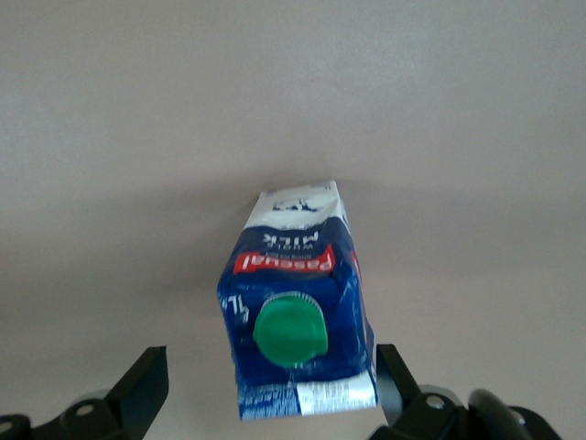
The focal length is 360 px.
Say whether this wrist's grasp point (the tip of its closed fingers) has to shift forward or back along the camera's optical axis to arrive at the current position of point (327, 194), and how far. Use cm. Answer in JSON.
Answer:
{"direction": "forward", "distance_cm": 13.6}

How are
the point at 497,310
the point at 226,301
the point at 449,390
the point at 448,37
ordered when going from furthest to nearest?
1. the point at 449,390
2. the point at 497,310
3. the point at 448,37
4. the point at 226,301

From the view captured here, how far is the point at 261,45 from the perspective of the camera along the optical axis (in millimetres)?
316

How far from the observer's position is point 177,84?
32.6cm

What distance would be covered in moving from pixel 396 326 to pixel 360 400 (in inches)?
9.15

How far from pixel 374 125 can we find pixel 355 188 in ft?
0.203

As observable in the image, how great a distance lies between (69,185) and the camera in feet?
1.163

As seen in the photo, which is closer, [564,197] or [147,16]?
[147,16]

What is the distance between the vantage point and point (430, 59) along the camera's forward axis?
0.315 metres

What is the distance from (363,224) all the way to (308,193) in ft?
0.272

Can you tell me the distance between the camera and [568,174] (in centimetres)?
34.0

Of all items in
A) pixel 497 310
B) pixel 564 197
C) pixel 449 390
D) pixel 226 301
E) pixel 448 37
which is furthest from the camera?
pixel 449 390

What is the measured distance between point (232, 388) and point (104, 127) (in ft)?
1.039

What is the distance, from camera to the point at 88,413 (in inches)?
3.97

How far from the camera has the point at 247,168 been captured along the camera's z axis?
346 mm

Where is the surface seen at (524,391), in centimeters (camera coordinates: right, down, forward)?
(26.7, 19.8, 40.8)

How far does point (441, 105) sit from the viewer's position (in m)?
0.326

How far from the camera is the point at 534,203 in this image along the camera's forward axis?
34.8 centimetres

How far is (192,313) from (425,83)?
33.1 centimetres

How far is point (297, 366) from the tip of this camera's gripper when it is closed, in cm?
1.5

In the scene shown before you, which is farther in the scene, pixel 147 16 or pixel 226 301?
pixel 147 16

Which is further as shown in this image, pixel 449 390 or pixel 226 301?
pixel 449 390

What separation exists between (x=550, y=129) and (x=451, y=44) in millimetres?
124

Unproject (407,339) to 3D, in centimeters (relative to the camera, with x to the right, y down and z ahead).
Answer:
(12.6, 13.1, 39.3)

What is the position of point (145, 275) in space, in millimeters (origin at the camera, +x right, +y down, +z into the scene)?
(-161, 58, 379)

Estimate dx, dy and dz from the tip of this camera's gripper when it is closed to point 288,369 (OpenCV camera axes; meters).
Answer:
(0.008, 0.011, 0.005)

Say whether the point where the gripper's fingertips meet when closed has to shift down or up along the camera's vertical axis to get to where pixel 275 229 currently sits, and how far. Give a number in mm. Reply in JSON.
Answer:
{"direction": "up", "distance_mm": 54}
